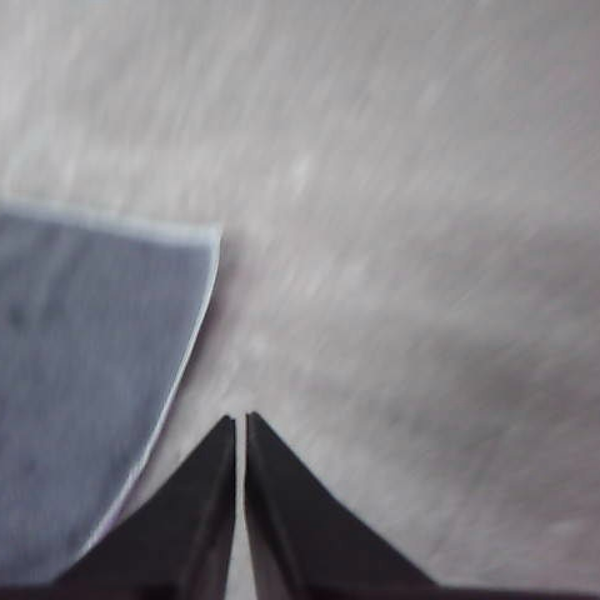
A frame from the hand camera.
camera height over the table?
26.9 cm.
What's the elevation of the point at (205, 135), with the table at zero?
0.0 cm.
